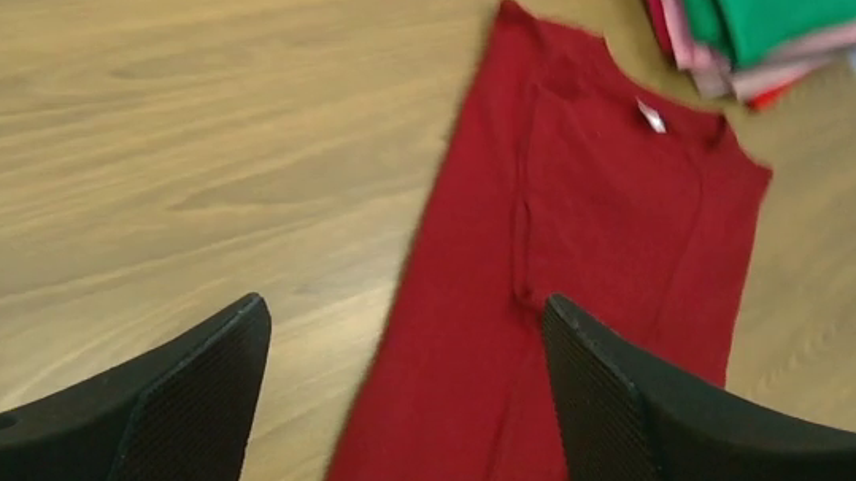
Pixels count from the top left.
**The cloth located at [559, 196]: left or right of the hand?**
Right, no doubt.

